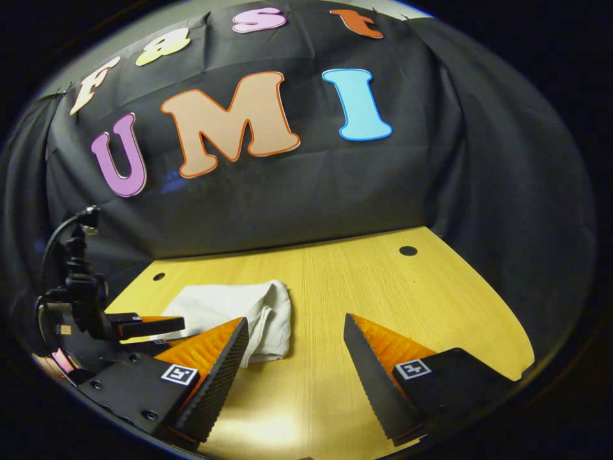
Query: Which one is more in the foreground, the spot at pixel (382,350) or the spot at pixel (433,177)? Answer in a sentence.
Result: The spot at pixel (382,350) is nearer.
Query: Which one is more in the foreground, the spot at pixel (128,191) or the spot at pixel (136,129)? Answer in a sentence.
Result: The spot at pixel (136,129) is nearer.
Query: Which one is more in the foreground, the spot at pixel (359,300) or the spot at pixel (277,202)? Answer in a sentence.
Result: The spot at pixel (359,300) is nearer.
Query: the depth at the spot at pixel (283,252) in millimeters? Answer in a sentence.
Result: The depth is 677 millimeters.
Query: In the actual world, the spot at pixel (433,177) is how far from the spot at pixel (277,202) in millimeters? Answer in a sentence.
Result: I'd say 508 millimeters.
Query: Tell me how far it is between the spot at pixel (382,350) and the spot at pixel (359,300). Measure in millimeters. Tell me briefly.
Result: Around 353 millimeters.
